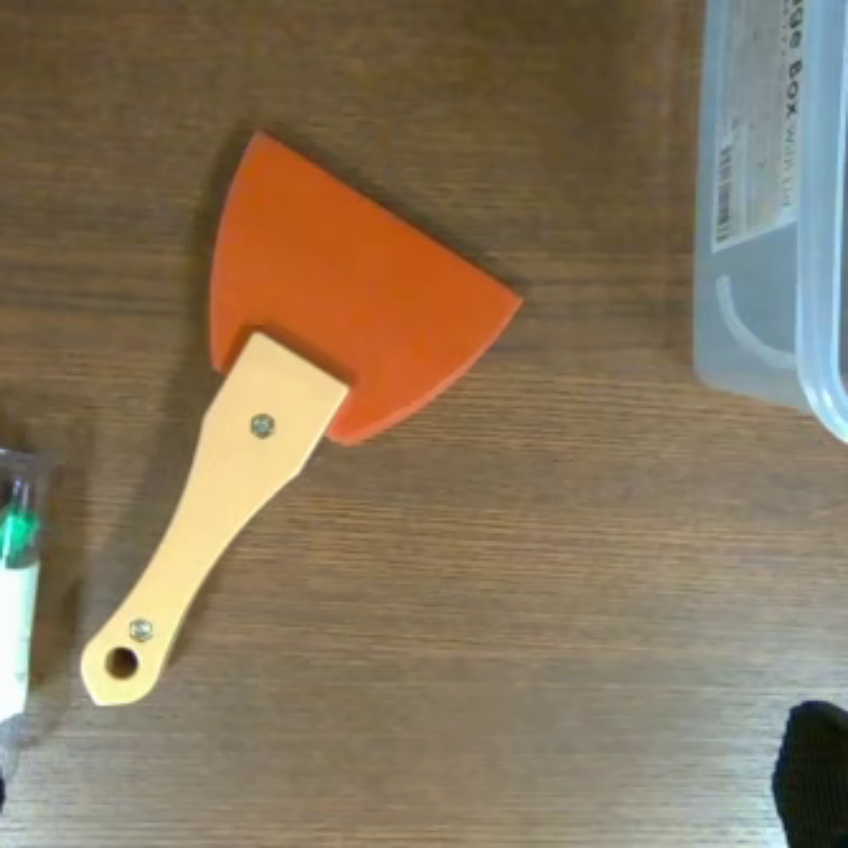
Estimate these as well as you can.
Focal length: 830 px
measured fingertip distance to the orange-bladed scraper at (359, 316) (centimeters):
18
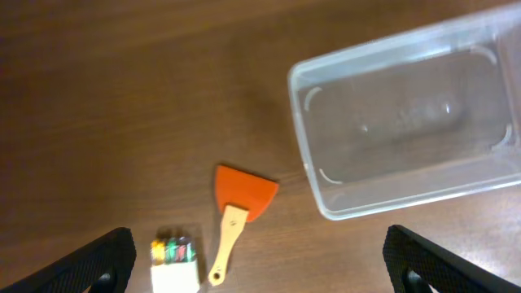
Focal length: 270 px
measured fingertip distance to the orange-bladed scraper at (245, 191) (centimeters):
31
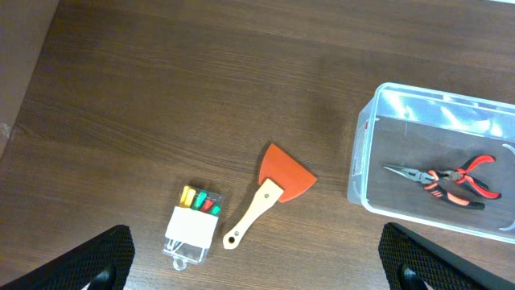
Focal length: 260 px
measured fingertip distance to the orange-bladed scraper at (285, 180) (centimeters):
34
